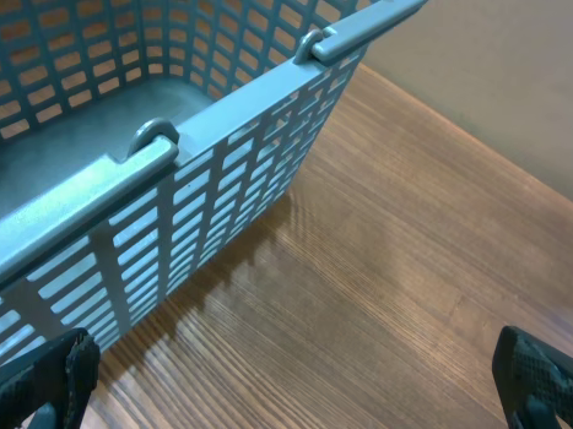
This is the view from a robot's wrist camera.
Aligning the TCP with the grey basket at (70, 212) requires a shift to the left.
In the gripper's forward direction, the gap from the tips to the grey basket at (70, 212) measures 1.3 in.
